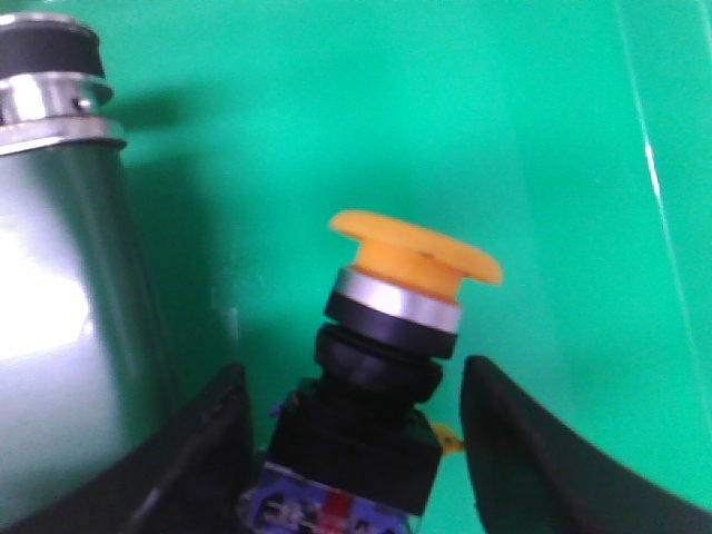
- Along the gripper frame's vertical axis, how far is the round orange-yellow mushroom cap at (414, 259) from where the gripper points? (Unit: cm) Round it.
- up 3 cm
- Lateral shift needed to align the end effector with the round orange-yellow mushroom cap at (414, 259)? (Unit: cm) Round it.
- right 1 cm
